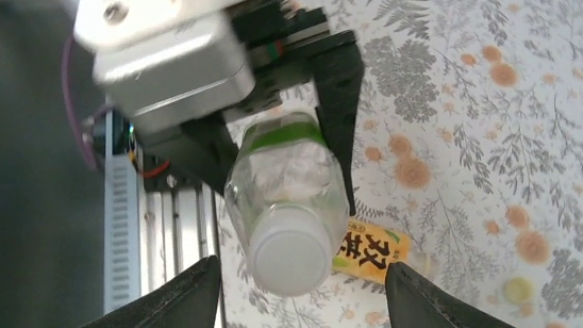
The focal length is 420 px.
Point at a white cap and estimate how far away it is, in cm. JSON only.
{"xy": [289, 243], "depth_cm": 15.7}
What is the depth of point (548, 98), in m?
0.595
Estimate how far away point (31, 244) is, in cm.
49.4
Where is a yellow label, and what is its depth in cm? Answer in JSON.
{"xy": [370, 248], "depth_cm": 44.2}
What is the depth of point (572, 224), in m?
0.526
